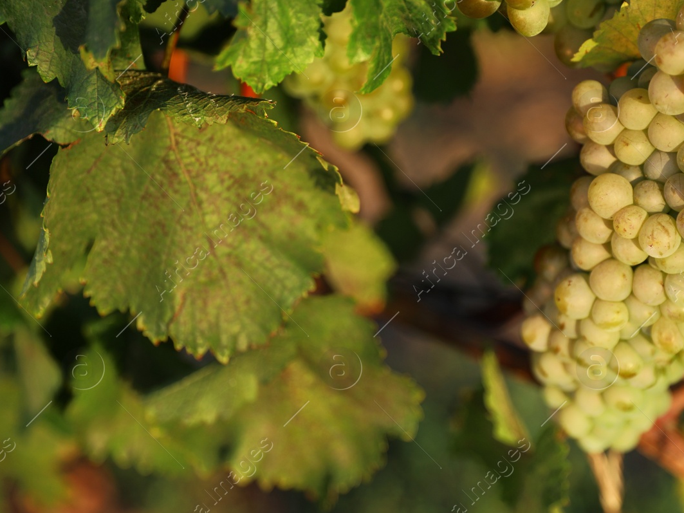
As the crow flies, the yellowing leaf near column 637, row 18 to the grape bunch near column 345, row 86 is 6 inches.
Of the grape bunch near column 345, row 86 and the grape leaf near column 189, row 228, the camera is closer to the grape leaf.
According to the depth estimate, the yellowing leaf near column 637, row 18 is 12 inches from the camera.
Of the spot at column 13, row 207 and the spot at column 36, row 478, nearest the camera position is the spot at column 13, row 207.
